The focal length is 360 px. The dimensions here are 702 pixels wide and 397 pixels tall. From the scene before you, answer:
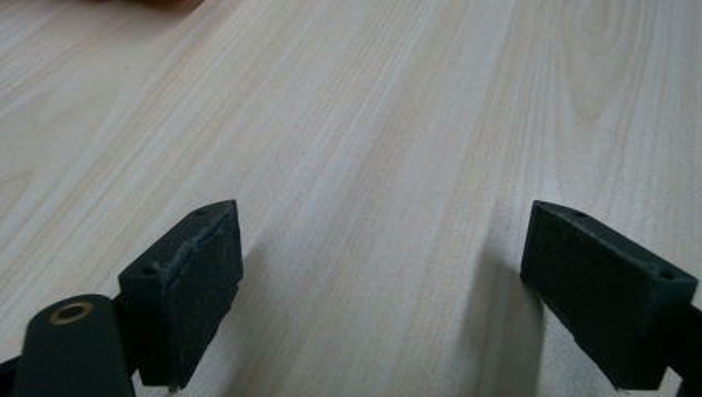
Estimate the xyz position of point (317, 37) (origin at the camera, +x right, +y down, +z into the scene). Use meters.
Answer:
(-0.014, -0.068, 0.151)

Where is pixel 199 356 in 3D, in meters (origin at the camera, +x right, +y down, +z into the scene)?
(-0.030, 0.031, 0.071)

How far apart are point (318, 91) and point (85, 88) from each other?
0.090 meters

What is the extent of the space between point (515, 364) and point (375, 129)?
8.4 centimetres

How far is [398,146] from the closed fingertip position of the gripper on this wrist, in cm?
2.9

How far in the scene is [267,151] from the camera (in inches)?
4.86

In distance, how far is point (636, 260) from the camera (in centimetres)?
6.2

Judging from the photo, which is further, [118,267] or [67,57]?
[67,57]

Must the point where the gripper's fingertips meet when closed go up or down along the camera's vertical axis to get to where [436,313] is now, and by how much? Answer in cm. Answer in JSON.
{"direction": "down", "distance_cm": 2.4}

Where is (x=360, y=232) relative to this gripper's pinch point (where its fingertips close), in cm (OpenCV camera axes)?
(-0.7, 0.3, -0.4)

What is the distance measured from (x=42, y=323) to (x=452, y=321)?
8.8cm

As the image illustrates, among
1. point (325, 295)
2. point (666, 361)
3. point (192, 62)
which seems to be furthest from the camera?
point (192, 62)

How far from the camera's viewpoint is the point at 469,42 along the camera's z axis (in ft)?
0.493

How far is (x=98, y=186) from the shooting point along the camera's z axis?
11.7 cm

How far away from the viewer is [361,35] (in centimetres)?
15.2

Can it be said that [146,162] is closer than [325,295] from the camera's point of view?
No

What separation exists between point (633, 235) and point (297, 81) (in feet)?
0.411

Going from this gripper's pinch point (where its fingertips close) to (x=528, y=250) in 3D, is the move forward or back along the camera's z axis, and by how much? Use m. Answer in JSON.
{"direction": "back", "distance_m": 0.020}

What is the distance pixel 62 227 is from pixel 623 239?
0.485 feet

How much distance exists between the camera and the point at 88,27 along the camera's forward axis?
153 millimetres

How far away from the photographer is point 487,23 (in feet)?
0.510

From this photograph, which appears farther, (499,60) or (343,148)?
(499,60)

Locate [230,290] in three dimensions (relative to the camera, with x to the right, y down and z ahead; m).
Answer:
(-0.030, 0.023, 0.089)

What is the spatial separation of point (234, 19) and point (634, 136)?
0.166 metres

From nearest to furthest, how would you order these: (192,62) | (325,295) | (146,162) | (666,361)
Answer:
(666,361) → (325,295) → (146,162) → (192,62)

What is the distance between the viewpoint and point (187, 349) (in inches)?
2.62

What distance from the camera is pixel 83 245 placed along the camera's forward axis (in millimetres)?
107
